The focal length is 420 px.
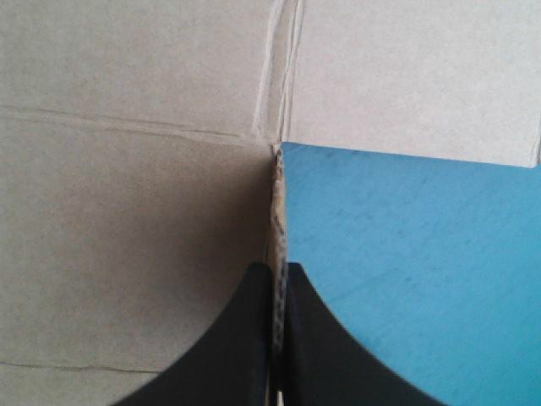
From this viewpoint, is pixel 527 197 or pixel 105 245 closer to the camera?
pixel 105 245

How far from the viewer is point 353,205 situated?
8.36 inches

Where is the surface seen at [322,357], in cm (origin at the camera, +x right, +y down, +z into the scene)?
(0.9, 3.1, 7.4)

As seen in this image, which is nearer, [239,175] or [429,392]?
[239,175]

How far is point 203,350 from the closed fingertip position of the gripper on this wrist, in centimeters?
4.8

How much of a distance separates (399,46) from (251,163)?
0.091 metres

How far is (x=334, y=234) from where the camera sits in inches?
8.40

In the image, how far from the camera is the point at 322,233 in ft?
0.695

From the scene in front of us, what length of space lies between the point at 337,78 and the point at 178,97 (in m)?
0.075

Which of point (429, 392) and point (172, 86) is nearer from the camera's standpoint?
point (172, 86)

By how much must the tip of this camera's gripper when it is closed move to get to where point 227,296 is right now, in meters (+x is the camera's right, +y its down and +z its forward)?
(-0.022, 0.024, 0.084)

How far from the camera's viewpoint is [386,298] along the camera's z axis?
8.92 inches

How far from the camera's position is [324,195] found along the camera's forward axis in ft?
0.683

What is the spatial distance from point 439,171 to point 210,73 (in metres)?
0.127

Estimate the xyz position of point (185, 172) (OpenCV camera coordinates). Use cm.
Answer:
(-3.9, -0.5, 19.2)

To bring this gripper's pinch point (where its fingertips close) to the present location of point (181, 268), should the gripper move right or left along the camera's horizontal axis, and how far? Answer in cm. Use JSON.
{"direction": "left", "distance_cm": 4.3}

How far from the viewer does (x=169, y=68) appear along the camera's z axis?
18.3cm

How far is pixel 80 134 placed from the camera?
180 mm

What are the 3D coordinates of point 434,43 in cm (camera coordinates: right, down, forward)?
(8.0, -6.8, 20.5)

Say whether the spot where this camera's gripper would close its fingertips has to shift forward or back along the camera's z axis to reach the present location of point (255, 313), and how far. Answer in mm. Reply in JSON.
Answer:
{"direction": "back", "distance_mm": 33}

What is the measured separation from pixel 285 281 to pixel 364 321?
0.141 m

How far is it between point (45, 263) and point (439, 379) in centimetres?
22.0

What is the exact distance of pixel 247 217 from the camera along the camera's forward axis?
201 mm

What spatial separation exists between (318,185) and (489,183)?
0.095 metres

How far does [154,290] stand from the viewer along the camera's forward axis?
7.83 inches
